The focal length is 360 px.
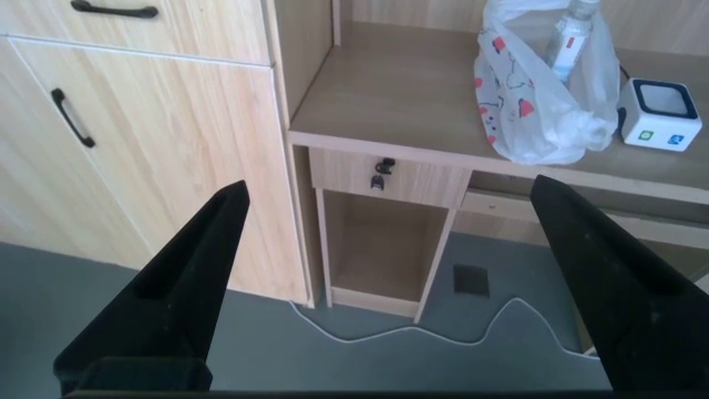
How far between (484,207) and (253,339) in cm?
69.7

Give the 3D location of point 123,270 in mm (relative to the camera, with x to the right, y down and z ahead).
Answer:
(-673, 188, 1061)

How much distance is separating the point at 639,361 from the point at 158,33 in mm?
583

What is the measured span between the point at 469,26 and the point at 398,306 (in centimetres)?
69.9

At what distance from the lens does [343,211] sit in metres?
0.945

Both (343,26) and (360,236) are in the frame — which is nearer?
(343,26)

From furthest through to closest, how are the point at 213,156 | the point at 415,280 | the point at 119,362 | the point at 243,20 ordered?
the point at 415,280 > the point at 213,156 > the point at 243,20 > the point at 119,362

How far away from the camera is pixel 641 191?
532 millimetres

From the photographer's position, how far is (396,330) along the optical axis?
100.2 centimetres

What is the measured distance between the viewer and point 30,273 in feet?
3.445

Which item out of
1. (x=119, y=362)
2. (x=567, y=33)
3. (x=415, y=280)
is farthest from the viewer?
(x=415, y=280)

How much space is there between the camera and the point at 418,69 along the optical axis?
2.268 ft

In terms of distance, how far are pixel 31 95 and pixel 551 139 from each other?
2.652ft

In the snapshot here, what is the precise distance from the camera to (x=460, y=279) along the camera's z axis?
1093 millimetres

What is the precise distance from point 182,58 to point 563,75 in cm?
56.8

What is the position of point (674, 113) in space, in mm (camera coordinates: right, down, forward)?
(483, -140, 540)

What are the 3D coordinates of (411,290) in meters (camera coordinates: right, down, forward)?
(0.155, 0.222, 0.957)

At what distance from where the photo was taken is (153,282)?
0.281ft

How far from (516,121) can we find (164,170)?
611mm

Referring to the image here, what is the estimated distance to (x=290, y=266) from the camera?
849 millimetres

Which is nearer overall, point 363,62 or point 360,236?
point 363,62

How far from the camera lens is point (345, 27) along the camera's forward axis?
2.484ft
